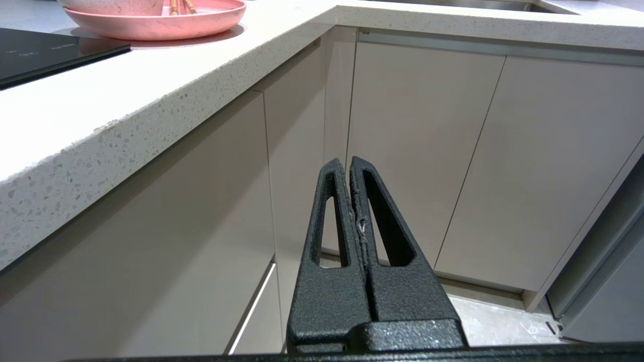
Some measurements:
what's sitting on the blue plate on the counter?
The plate is pink, not blue.

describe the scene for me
It's a kitchen corner with a speckled pale countertop running along the left and back, above plain light-coloured cabinets. Pink dishware and part of a glossy black surface are on the counter at upper left, and a sink edge shows at the top. A black gripper points into the scene from the bottom, over a light floor.

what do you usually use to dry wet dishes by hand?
A dish towel

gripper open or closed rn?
It's closed, with the two black fingers pressed together.

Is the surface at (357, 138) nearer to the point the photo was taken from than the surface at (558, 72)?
no

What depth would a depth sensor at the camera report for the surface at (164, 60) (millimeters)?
Estimated at 286 millimeters.

